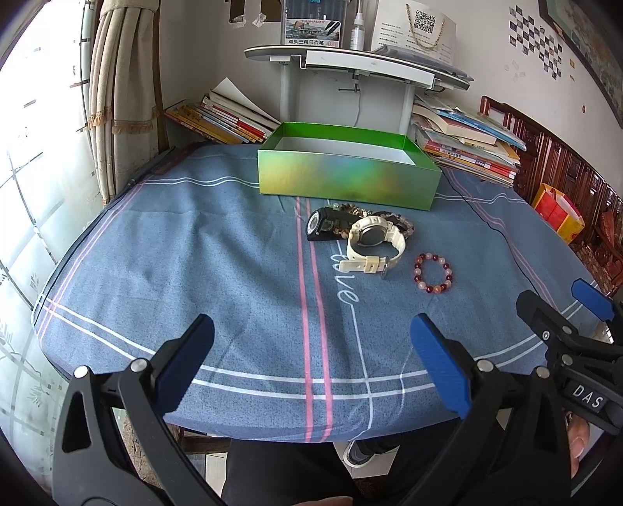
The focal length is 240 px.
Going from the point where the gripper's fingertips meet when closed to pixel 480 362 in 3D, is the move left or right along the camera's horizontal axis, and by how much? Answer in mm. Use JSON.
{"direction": "right", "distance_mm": 62}

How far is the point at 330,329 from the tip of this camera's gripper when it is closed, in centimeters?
7.5

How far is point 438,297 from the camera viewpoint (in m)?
0.225

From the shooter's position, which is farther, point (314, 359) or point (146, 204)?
point (146, 204)

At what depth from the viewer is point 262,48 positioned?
31.2cm

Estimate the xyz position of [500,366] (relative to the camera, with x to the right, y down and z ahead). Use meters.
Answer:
(0.186, 0.117, 0.156)

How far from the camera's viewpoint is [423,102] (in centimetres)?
49.2

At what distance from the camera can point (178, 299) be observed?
8.08 inches

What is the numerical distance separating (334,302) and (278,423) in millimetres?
119

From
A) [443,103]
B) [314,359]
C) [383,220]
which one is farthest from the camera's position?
[443,103]

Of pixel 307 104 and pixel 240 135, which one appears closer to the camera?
pixel 240 135

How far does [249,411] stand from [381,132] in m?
0.525

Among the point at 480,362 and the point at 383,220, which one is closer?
the point at 480,362

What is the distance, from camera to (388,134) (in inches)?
18.13

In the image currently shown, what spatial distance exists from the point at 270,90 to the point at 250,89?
0.192ft

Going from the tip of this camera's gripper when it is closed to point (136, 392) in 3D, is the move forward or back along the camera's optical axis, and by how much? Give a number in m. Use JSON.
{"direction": "back", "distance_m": 0.082}

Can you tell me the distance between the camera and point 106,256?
0.772 ft

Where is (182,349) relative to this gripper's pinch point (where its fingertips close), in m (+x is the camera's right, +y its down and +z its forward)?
(-0.048, 0.004, -0.056)

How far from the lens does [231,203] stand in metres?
0.332

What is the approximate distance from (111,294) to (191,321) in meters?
0.118

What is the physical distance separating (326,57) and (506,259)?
43.9cm

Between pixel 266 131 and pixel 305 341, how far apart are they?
510 millimetres

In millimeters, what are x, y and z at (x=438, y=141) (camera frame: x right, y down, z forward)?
(296, -245, 463)

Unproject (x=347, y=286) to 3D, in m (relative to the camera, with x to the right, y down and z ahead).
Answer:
(0.036, 0.039, 0.233)

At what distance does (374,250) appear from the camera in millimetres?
277

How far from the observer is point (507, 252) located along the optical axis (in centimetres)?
28.4

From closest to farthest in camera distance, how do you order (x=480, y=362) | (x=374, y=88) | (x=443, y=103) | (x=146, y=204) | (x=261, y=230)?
(x=480, y=362) → (x=261, y=230) → (x=146, y=204) → (x=443, y=103) → (x=374, y=88)
